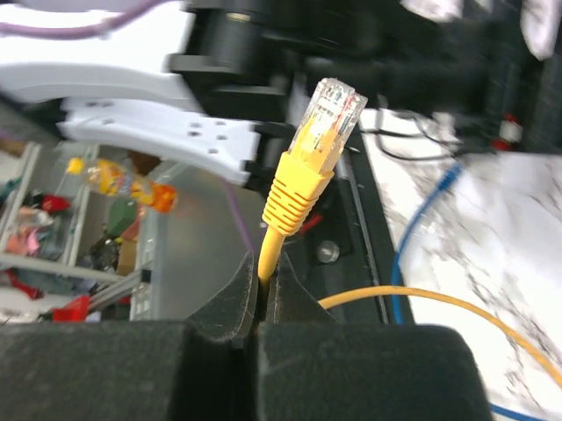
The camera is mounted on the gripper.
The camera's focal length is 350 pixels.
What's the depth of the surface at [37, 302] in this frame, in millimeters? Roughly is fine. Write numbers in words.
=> two thousand seventy-six millimetres
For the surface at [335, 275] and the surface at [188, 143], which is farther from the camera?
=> the surface at [335, 275]
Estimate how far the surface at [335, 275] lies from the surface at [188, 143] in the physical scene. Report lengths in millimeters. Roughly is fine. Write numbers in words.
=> two hundred thirty-nine millimetres
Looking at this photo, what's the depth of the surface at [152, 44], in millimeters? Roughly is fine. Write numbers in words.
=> two hundred thirty-one millimetres
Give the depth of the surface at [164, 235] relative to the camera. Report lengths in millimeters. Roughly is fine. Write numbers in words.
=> seven hundred eighty millimetres
